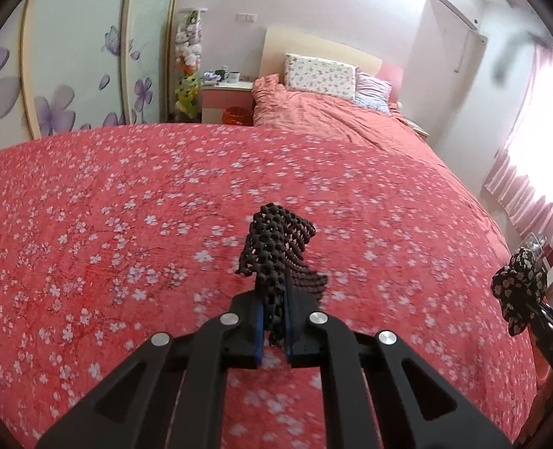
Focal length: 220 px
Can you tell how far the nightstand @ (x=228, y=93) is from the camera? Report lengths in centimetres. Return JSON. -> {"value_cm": 152.2}
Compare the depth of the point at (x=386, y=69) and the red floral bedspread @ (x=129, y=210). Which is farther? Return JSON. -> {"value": "point at (x=386, y=69)"}
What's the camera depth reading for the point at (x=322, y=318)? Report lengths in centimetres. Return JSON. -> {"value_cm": 7.7}
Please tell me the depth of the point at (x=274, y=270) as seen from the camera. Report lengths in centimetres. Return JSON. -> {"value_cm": 10.0}
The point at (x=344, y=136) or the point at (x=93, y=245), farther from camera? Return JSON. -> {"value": "point at (x=344, y=136)"}
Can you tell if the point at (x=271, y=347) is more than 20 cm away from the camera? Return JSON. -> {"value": false}
